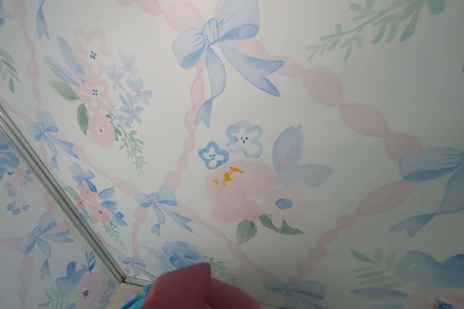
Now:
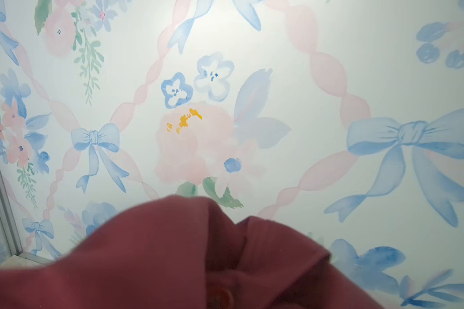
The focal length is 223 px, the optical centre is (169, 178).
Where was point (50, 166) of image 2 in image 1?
[126, 221]
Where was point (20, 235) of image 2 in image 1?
[120, 267]
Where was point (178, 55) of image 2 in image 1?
[207, 129]
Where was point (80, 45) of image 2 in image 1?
[120, 136]
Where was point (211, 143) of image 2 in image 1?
[258, 189]
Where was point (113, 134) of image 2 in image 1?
[168, 194]
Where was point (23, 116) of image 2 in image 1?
[95, 191]
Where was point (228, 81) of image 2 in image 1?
[260, 141]
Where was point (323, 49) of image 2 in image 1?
[351, 100]
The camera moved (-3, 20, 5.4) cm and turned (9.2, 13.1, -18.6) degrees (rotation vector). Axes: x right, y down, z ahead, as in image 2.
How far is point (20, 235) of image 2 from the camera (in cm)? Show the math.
Same point in image 1: (120, 267)
Lens distortion: small, but non-square pixels can throw off triangulation
Estimated depth ≈ 76.8 cm
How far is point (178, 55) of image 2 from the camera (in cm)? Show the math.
Same point in image 1: (207, 129)
Lens distortion: small, but non-square pixels can throw off triangulation
Estimated depth ≈ 40.1 cm
